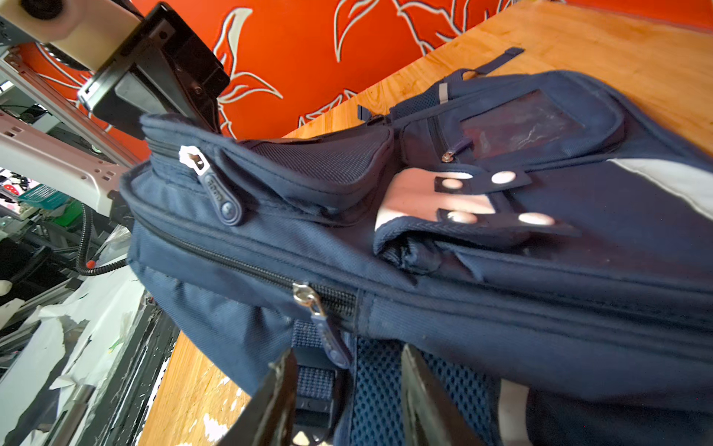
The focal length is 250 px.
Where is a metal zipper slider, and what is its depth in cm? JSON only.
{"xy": [305, 294], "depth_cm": 11.9}
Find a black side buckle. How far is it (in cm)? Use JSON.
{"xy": [318, 414], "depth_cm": 12.3}
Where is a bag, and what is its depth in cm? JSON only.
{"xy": [387, 246], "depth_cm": 12.2}
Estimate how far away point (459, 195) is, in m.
0.172
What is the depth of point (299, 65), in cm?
59.3
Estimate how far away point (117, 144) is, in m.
0.642
